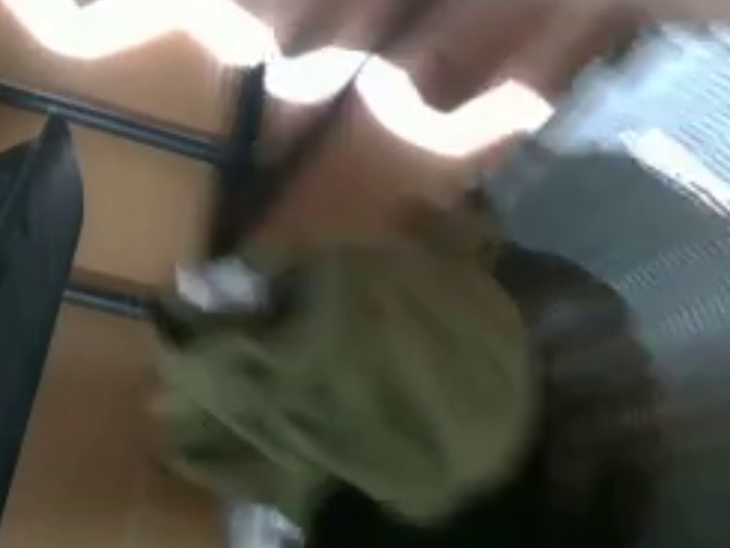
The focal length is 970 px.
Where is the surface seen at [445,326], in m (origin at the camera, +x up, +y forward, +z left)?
(-0.021, 0.401, -0.033)

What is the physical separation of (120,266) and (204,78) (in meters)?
0.203

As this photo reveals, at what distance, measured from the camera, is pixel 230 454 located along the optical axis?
1.416 feet

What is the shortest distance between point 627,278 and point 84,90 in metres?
0.513

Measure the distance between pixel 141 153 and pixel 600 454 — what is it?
1.658 feet

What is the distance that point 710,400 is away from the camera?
0.815 meters

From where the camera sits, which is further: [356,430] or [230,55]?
[230,55]

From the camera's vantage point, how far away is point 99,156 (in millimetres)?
854

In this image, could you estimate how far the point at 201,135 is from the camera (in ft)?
2.940

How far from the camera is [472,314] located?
0.410m

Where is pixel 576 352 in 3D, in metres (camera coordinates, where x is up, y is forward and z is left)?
(-0.074, 0.935, -0.202)

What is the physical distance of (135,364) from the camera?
821 millimetres

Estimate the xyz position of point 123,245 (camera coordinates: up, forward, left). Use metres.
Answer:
(0.026, 0.837, 0.210)

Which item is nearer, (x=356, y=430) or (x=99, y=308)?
(x=356, y=430)

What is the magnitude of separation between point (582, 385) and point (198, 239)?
39.1 cm

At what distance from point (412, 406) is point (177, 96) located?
58.0cm

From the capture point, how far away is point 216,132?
0.905m

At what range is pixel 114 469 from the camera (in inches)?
31.20

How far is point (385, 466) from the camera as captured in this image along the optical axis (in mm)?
410

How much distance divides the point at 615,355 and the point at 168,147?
17.93 inches
